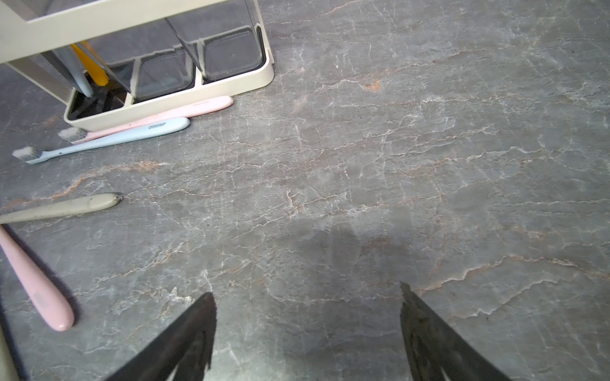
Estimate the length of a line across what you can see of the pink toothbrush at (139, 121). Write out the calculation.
Real span: about 18.5 cm
Edge pixels: (61, 138), (232, 103)
Span in pixels = sqrt((232 - 61)^2 + (138 - 103)^2) = 175 px
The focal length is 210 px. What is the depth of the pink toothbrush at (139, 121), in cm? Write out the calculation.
Distance = focal length * real span / span in pixels = 210 * 18.5 / 175 = 22.2 cm
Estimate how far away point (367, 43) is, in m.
0.247
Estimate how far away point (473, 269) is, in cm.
14.8
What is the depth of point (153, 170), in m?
0.212
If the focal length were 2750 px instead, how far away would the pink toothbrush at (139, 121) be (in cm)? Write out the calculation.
Distance = focal length * real span / span in pixels = 2750 * 18.5 / 175 = 290.7 cm
